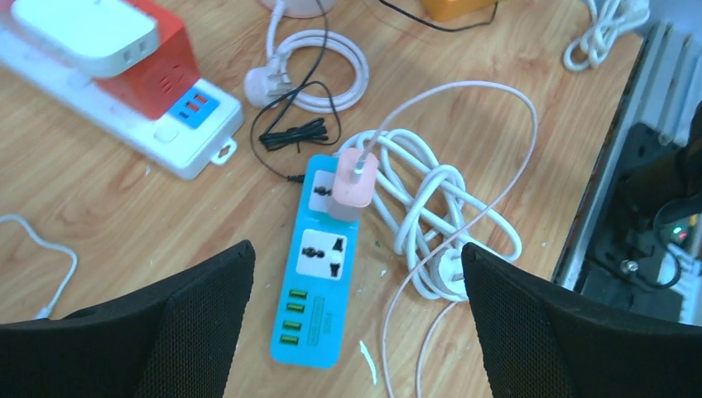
Should a rope on the long white power strip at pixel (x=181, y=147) be pulled leftwards to centre it in the frame?
Answer: no
If a detector's box for the long white power strip landed squarely on the blue USB socket block at pixel (x=308, y=327), is the box displaced to the right or left of where it belongs?
Answer: right
Cropping in from just one edge, from which edge, top or bottom, would the long white power strip survive longer than the blue USB socket block at pixel (x=308, y=327)?
Answer: bottom
In standard image coordinates, where y grows downward, which of the long white power strip or the blue USB socket block at pixel (x=308, y=327) has the larger y value?
Answer: the blue USB socket block
